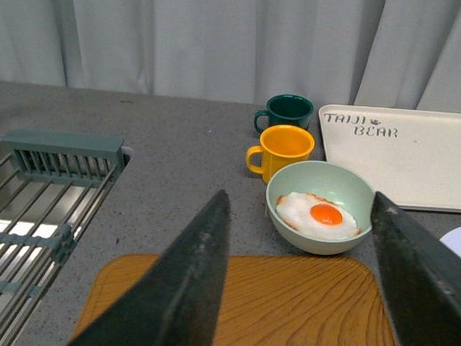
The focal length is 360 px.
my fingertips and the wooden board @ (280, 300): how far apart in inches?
Distance is 11.5 inches.
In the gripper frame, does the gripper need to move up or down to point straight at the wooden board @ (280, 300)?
Shift down.
